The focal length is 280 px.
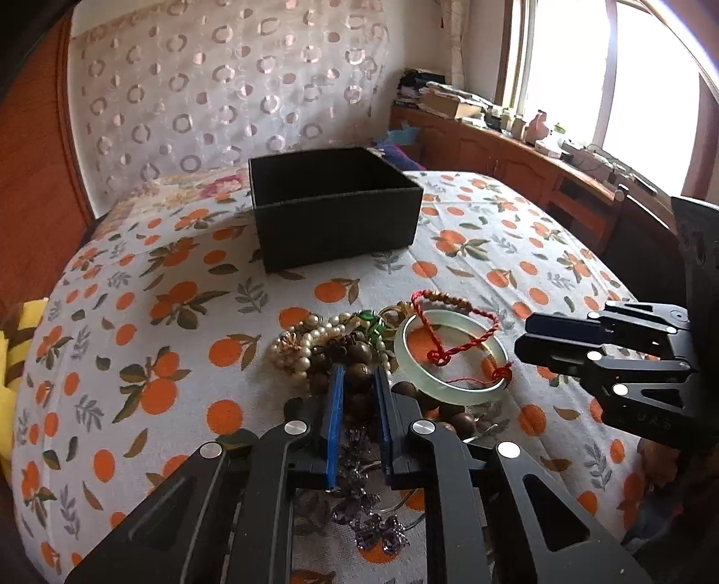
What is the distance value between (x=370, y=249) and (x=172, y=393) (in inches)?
7.00

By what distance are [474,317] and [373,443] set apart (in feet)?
0.377

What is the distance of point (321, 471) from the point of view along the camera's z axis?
63 millimetres

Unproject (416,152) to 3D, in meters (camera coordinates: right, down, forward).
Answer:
(0.409, -1.089, 1.722)

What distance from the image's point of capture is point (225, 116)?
1.409 meters

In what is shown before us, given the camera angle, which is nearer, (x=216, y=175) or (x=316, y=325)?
(x=316, y=325)

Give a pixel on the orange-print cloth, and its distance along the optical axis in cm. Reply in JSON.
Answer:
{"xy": [179, 287], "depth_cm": 18.8}

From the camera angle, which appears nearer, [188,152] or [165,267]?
[165,267]

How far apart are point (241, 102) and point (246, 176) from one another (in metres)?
0.978

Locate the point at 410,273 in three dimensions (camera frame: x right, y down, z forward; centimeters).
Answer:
(4.0, -2.5, 21.1)

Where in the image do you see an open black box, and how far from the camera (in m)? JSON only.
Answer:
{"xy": [333, 211], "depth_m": 0.183}

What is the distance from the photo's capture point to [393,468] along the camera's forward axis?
0.214ft

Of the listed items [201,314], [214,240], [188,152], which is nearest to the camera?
[201,314]

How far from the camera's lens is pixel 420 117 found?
1.594m

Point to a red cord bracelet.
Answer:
[440, 357]

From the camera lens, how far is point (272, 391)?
0.453 feet

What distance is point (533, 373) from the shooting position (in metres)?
0.152

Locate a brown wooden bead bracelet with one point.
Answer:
(354, 355)

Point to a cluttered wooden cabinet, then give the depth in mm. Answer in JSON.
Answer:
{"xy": [517, 148], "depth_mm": 1067}

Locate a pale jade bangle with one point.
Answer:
(450, 391)

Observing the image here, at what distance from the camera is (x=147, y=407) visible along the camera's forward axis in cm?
11.9

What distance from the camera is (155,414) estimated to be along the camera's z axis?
0.117 metres

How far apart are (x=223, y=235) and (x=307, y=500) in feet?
0.771
